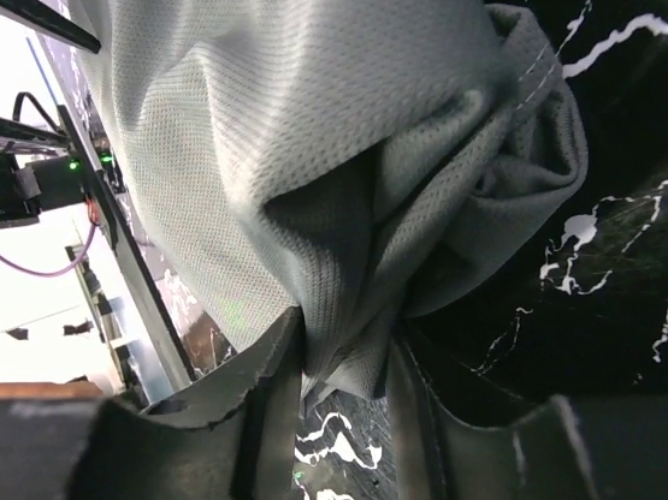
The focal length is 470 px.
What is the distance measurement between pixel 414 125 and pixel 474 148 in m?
0.01

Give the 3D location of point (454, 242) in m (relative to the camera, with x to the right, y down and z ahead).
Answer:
(0.026, -0.002, 0.103)

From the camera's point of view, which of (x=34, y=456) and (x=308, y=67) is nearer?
(x=34, y=456)

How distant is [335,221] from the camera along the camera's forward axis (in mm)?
100

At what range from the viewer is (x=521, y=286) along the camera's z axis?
0.348 feet

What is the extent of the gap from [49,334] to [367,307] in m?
3.12

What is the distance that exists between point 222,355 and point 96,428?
1.088ft

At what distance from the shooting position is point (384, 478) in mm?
194

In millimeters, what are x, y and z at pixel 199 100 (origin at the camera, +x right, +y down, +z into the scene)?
(-39, -43, 136)

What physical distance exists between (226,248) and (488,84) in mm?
106

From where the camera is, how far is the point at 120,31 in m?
0.16

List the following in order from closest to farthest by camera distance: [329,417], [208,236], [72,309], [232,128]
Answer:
[232,128] < [208,236] < [329,417] < [72,309]

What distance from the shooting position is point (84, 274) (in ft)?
8.18

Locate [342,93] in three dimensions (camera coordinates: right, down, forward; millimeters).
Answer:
(2, -28, 83)

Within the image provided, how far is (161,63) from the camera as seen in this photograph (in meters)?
0.16

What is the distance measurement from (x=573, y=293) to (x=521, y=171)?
2.9 cm

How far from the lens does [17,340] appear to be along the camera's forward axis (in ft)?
8.62

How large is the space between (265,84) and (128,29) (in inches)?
3.59

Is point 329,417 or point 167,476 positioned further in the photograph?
point 329,417

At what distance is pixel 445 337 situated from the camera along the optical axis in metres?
0.13

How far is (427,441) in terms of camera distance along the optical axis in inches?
2.91

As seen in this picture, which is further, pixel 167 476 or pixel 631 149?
pixel 631 149

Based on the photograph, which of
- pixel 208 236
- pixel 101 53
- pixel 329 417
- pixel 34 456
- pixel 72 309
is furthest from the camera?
pixel 72 309
